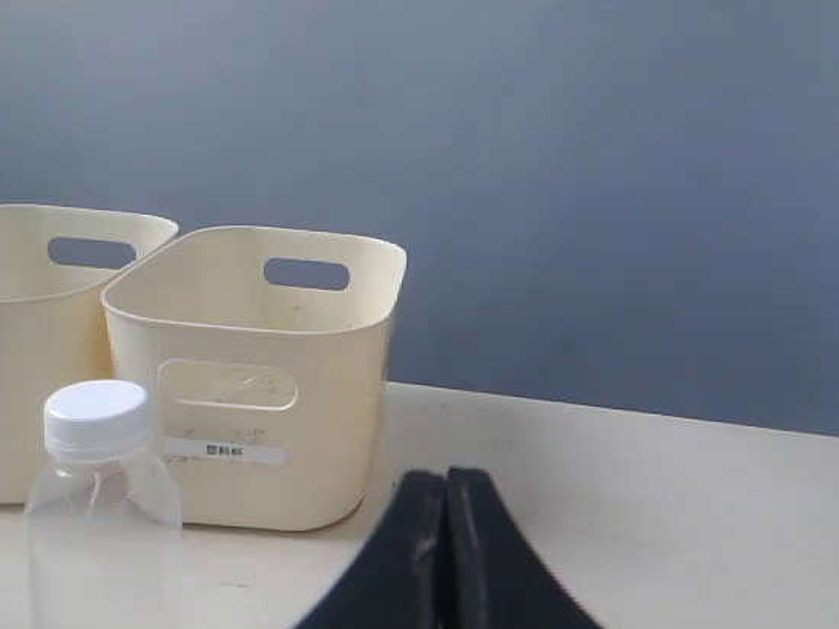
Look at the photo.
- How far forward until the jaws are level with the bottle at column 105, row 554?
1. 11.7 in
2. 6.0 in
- 2
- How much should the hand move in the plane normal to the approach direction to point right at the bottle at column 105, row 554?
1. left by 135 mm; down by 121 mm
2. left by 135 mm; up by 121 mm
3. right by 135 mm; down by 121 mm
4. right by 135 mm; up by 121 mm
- 1
